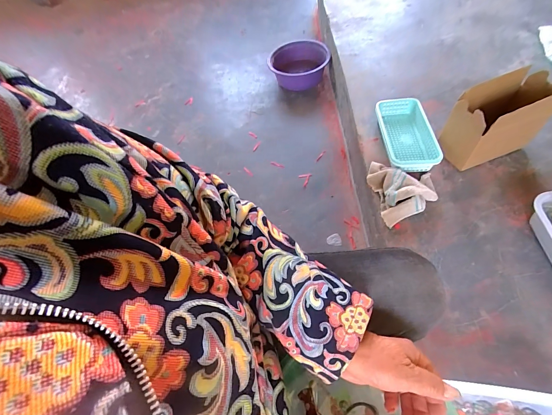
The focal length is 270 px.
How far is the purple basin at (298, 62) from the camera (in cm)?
123.6
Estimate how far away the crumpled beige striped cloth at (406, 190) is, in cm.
68.7
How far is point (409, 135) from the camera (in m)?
0.737
